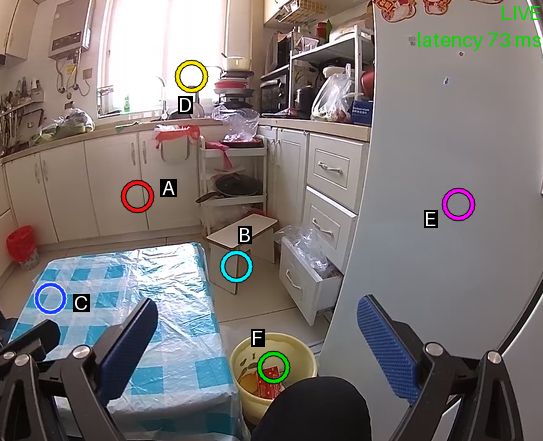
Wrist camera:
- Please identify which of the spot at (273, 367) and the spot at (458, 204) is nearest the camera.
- Pretty sure it's the spot at (458, 204).
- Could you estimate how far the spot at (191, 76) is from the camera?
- It's roughly 1661 mm from the lens.
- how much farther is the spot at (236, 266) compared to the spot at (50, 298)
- 681 mm.
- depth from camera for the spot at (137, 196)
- Roughly 1400 mm.
